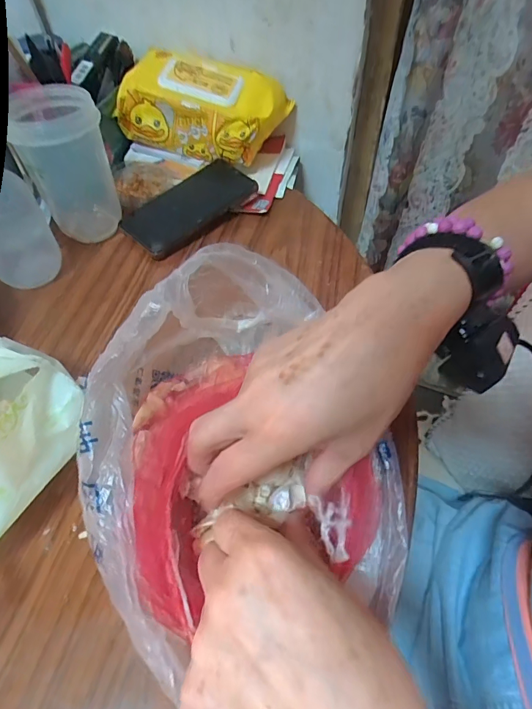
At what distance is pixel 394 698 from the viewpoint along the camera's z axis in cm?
16.0

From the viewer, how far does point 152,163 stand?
20.92 inches

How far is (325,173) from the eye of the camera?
648 mm

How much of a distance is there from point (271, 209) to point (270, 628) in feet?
1.454

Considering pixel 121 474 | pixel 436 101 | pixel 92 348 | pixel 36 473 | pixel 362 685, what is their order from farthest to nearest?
pixel 436 101
pixel 92 348
pixel 36 473
pixel 121 474
pixel 362 685

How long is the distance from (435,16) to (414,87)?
0.088 m

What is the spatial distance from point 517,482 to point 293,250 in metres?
0.402

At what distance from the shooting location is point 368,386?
0.701 ft

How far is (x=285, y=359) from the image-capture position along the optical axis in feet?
0.757

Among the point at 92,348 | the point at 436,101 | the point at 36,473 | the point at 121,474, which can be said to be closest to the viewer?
the point at 121,474

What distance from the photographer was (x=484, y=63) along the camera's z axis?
59.9cm

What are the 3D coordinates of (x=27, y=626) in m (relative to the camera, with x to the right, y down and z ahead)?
(-0.145, 0.165, 0.251)

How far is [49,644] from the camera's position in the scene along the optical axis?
0.805ft

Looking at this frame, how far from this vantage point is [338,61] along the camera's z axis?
1.631 feet

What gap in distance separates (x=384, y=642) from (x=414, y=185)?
2.527 ft

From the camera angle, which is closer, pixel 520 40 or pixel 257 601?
pixel 257 601

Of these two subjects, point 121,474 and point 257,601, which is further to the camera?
point 121,474

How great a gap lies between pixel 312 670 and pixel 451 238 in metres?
0.246

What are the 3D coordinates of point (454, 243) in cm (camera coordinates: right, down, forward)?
(11.6, -6.9, 25.6)

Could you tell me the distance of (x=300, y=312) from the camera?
0.294 m

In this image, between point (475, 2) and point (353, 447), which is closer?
point (353, 447)

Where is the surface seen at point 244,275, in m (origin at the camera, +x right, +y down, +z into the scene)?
(-0.014, -0.052, 0.273)

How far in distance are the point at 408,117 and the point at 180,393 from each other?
587 millimetres
